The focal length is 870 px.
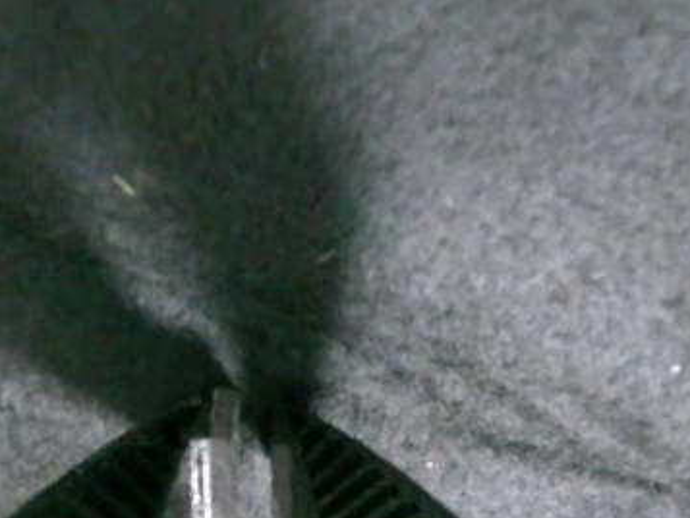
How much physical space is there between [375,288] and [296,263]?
10mm

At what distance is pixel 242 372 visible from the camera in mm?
119

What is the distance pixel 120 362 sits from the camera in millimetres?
119

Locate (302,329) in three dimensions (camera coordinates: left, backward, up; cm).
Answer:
(0.6, -11.5, -0.9)

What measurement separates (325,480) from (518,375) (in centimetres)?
2.9

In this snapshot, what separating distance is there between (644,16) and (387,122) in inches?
1.11

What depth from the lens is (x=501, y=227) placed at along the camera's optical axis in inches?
4.11

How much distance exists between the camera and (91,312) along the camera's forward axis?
0.376 feet

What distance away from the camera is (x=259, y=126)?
0.331 feet

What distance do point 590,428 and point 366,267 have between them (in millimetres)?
39

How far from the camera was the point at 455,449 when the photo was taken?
0.399ft

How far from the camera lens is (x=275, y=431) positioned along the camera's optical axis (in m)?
0.119

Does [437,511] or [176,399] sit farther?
[176,399]

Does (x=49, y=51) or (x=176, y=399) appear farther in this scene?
(x=176, y=399)

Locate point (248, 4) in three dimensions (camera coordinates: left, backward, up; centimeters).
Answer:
(1.0, -9.4, 2.7)

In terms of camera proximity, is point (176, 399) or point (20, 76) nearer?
point (20, 76)

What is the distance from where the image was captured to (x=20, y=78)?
0.099 meters

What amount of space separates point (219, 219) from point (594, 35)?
0.155 ft

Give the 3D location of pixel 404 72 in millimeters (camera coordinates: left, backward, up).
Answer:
(-6, -96, 20)

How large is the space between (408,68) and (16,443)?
7.8 cm

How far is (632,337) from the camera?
0.112m
